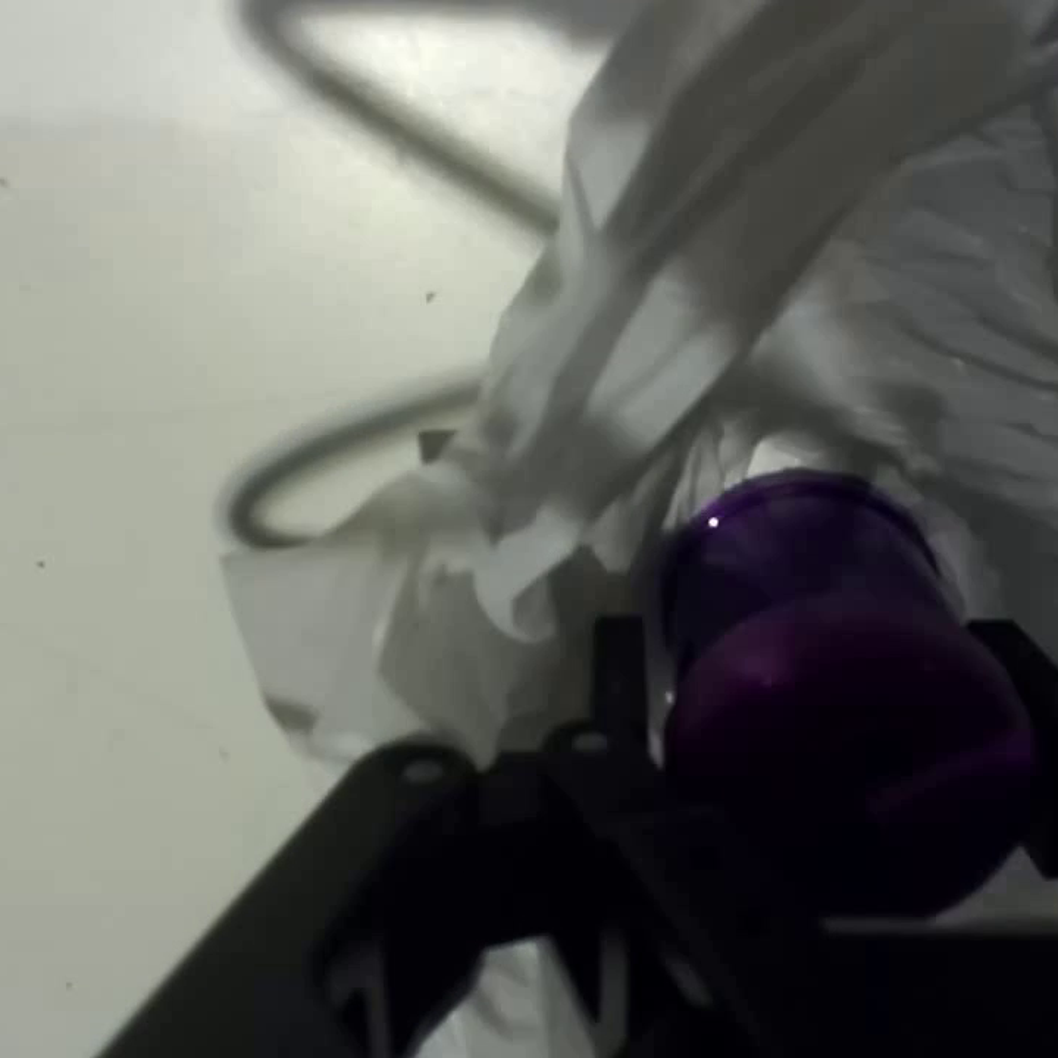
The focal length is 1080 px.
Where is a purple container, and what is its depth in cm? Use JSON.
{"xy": [845, 725], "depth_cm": 12.6}
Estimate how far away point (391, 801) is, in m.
0.111
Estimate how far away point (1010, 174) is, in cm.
14.6
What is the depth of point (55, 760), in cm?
21.1
